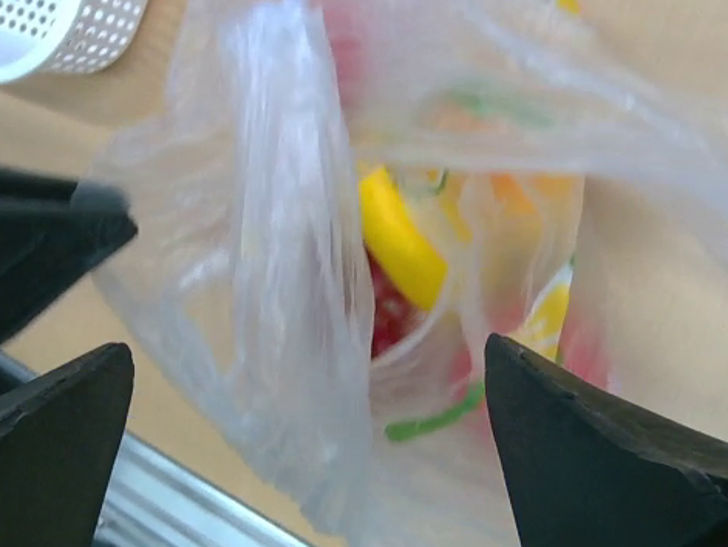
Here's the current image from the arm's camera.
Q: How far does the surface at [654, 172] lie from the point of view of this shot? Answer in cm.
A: Roughly 32.7 cm
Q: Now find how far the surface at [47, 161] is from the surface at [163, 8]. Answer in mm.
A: Roughly 145 mm
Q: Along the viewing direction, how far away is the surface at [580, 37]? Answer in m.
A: Roughly 0.332 m
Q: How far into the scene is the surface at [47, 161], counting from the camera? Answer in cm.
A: Roughly 44.8 cm
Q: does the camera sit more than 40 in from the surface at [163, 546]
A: No
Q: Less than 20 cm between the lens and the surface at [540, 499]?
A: Yes
